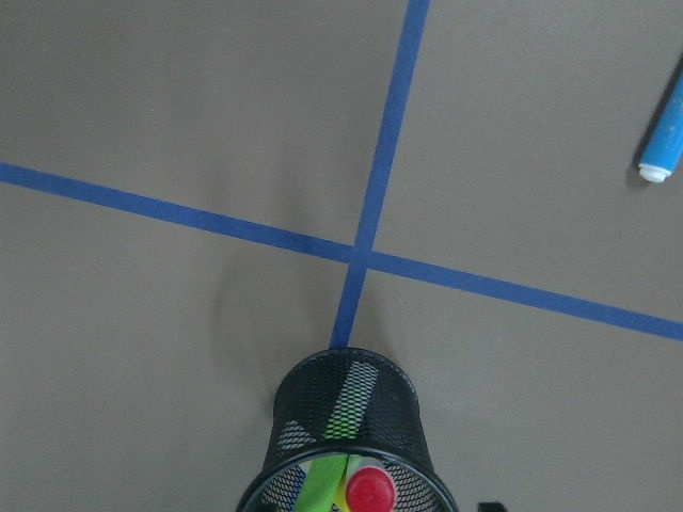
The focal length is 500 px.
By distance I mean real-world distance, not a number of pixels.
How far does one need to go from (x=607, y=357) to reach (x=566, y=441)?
55 mm

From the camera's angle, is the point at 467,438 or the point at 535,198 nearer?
the point at 535,198

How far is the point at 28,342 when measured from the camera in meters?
0.28

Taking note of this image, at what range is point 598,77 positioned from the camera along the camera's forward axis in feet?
0.80

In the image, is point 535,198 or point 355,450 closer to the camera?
point 355,450

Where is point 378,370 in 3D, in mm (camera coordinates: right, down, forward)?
(20, 60, 263)

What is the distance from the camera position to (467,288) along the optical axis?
0.27 metres

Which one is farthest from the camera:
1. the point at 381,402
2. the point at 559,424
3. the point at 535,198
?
the point at 559,424

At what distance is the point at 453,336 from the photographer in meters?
0.27

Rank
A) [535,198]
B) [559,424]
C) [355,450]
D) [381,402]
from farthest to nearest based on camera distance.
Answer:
[559,424], [535,198], [381,402], [355,450]

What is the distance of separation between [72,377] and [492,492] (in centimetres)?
25.4

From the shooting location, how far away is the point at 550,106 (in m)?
0.25

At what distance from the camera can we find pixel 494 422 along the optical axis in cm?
28.6

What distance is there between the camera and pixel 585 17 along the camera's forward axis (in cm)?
23.7

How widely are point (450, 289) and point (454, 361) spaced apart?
42mm

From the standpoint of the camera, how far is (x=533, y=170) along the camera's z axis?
0.25 m

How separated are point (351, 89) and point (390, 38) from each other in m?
0.03

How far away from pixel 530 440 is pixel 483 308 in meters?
0.09

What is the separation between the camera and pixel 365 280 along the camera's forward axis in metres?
0.27

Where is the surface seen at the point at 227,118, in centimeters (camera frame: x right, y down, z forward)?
(-5.7, -7.0, 24.9)

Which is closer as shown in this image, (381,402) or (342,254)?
(381,402)

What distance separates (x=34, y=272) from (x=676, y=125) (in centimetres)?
33.5

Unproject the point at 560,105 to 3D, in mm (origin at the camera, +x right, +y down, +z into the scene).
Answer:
(109, -76, 246)
